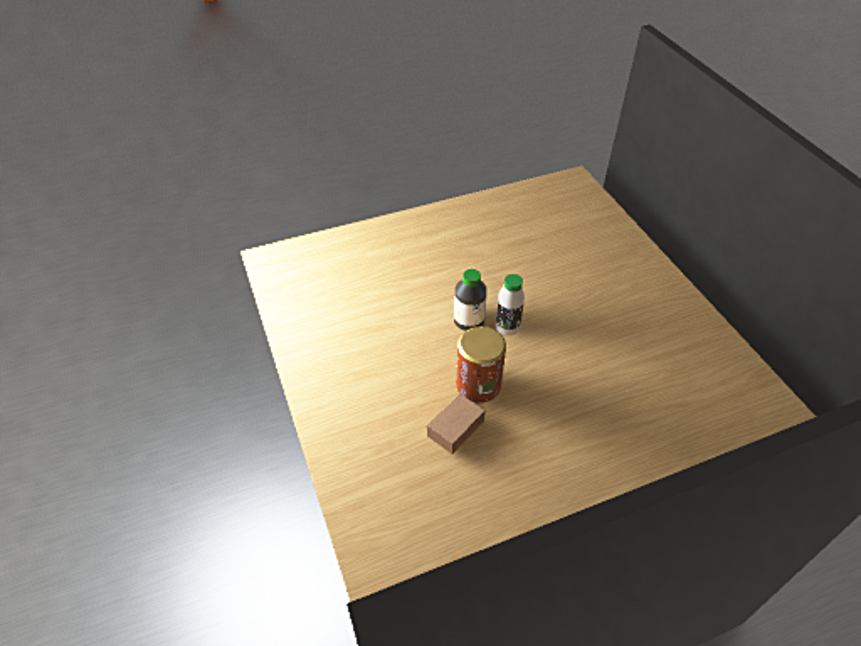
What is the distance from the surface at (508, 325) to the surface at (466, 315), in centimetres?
7.5
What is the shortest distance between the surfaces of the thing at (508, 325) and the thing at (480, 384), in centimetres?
8.5
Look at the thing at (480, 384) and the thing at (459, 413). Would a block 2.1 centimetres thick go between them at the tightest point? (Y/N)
N
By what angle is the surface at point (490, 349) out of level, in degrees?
2
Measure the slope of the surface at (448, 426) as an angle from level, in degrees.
1
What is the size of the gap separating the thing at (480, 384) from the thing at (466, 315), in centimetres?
8.2
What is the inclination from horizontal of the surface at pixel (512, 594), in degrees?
90
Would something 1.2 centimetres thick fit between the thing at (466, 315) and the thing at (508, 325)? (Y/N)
Y
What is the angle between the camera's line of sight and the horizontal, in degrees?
48
